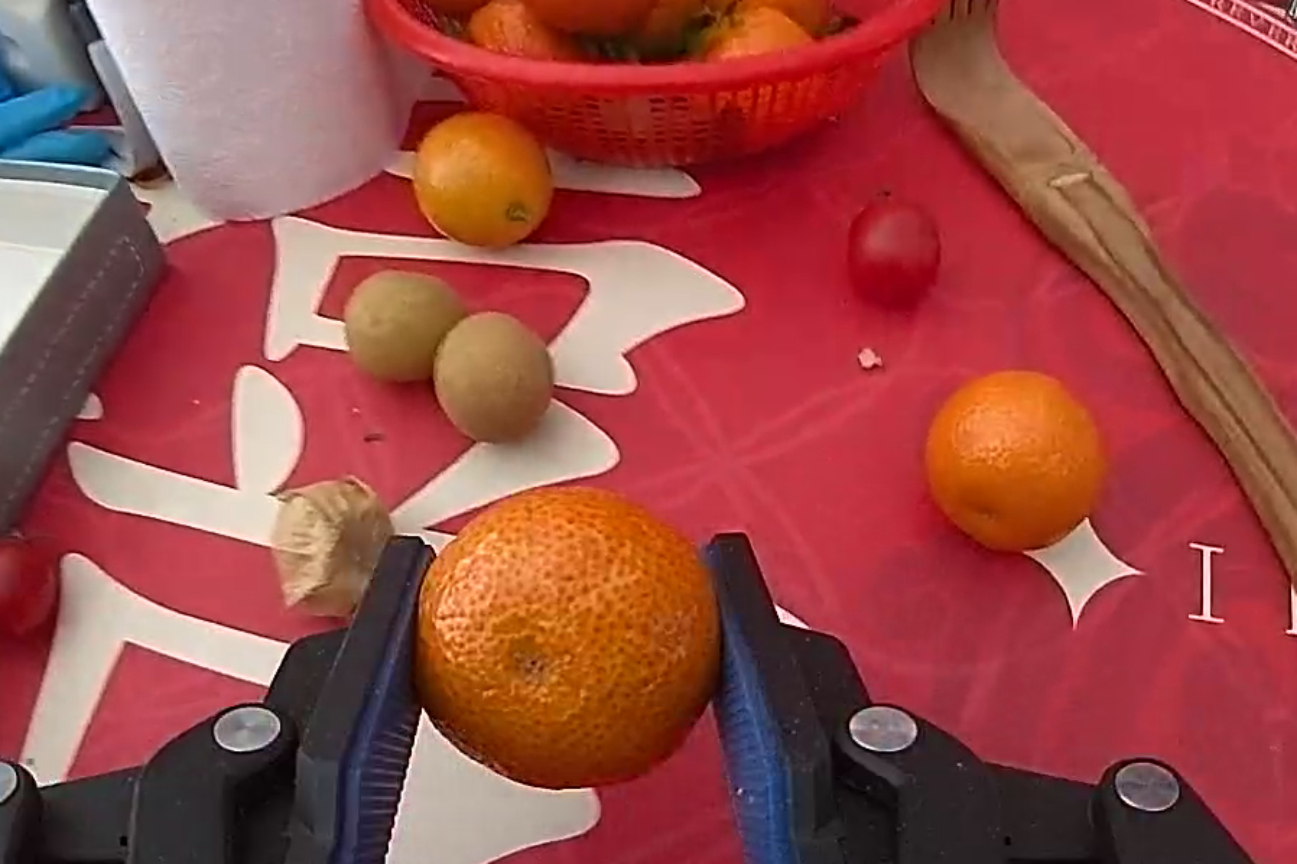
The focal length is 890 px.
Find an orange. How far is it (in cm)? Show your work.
Pixel: (566, 637)
Endpoints: (416, 637), (719, 637)
Apparent size = 719 − 416 = 303 px
Actual size ≈ 3.4 cm
Depth = focal length × actual size / apparent size = 890 × 3.4 / 303 = 10.0 cm
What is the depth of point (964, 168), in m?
0.231
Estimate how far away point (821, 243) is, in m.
0.219
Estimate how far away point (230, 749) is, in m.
0.073
